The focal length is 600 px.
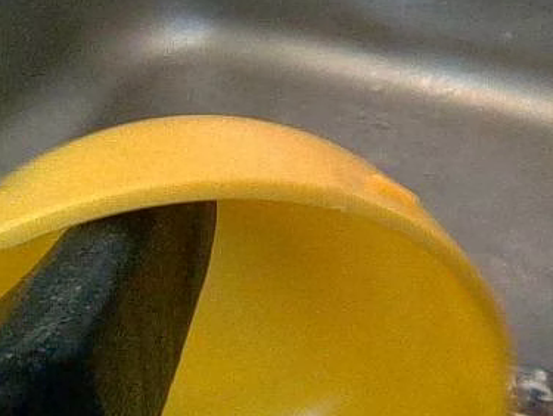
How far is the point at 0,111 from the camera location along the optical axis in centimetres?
35.2

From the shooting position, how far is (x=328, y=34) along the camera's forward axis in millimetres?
344

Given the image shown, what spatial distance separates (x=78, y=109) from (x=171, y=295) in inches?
12.50

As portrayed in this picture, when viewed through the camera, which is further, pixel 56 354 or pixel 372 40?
pixel 372 40

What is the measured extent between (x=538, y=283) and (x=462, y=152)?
0.085 metres

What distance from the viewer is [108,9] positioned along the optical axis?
0.371 metres

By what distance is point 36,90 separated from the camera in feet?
1.200

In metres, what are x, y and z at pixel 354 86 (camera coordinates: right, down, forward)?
(0.047, -0.074, 0.351)

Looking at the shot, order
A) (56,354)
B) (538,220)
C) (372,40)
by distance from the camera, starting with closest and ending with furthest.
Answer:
(56,354) → (538,220) → (372,40)

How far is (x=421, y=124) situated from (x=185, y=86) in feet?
0.486

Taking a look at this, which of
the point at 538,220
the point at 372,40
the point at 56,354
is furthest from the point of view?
the point at 372,40

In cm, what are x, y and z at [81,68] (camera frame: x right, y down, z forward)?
(-11.9, -8.7, 37.8)

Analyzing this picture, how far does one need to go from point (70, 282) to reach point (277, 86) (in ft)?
1.009

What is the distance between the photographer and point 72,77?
37.6cm

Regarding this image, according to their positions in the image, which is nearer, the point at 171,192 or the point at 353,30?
the point at 171,192

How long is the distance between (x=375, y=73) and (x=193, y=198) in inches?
11.40

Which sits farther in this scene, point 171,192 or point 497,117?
point 497,117

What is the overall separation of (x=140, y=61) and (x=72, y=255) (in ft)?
1.101

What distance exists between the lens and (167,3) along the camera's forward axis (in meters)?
0.370

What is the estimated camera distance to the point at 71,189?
0.249 ft

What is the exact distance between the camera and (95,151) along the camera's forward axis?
84mm

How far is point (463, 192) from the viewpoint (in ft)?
1.007

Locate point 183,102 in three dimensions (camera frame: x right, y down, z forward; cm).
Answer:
(-5.6, -6.5, 36.8)
